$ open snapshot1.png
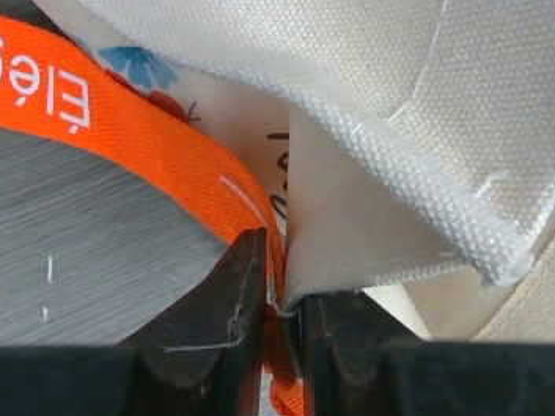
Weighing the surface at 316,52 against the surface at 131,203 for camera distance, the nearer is the surface at 316,52.
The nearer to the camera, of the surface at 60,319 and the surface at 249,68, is the surface at 249,68.
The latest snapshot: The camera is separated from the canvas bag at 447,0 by 3.1 inches.
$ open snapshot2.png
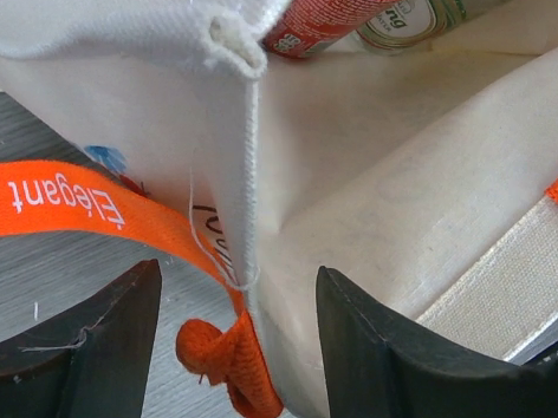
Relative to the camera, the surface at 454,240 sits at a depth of 6.7 inches.
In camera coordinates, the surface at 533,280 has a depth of 6.2 inches.
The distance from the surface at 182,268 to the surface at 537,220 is 7.4 inches.
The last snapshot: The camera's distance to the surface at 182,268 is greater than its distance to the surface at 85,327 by 7.4 inches.
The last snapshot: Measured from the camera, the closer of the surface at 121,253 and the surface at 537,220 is the surface at 537,220.
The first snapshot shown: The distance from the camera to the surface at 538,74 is 2.8 inches.
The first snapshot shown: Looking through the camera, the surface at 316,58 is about 3.7 inches away.
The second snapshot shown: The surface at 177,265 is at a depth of 10.8 inches.
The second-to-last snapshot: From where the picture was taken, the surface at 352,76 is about 3.5 inches away.
